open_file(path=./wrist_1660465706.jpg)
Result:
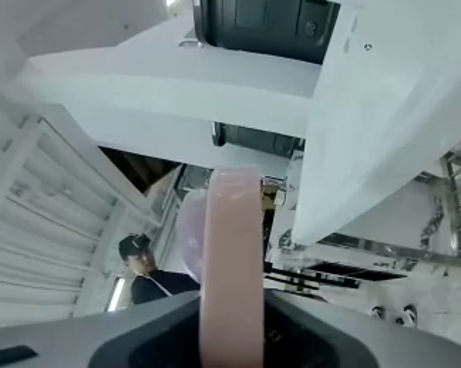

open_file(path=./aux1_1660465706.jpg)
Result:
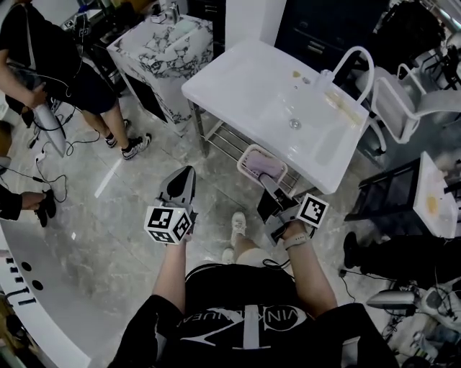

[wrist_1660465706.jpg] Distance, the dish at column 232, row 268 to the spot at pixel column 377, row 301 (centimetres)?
165
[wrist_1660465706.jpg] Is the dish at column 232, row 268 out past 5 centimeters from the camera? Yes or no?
yes
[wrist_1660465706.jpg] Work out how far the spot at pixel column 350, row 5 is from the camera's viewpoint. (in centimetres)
33
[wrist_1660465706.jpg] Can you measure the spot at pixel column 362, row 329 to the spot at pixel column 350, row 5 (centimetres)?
54
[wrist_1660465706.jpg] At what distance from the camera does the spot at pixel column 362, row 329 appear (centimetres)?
6
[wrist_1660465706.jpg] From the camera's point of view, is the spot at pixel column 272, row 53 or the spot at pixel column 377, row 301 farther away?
spot at pixel column 377, row 301
